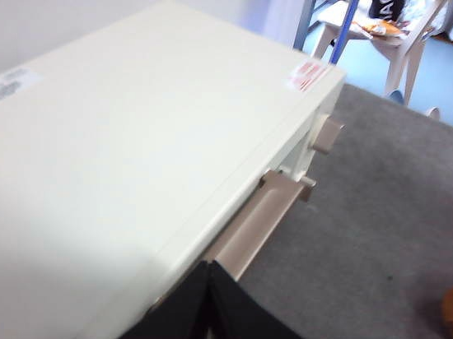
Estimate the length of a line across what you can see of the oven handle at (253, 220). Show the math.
Actual size ≈ 2.4 cm
Endpoints: (241, 210), (271, 234)
Size in pixels = √((271 - 241)² + (234 - 210)²) = 38 px
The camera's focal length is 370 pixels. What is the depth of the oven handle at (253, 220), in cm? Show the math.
Distance = focal length · actual size / size in pixels = 370 · 2.4 / 38 = 23.4 cm
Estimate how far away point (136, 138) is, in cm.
24.6
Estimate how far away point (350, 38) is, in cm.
169.8
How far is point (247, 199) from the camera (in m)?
0.24
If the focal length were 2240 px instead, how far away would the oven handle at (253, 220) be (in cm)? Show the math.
Distance = focal length · actual size / size in pixels = 2240 · 2.4 / 38 = 141.5 cm
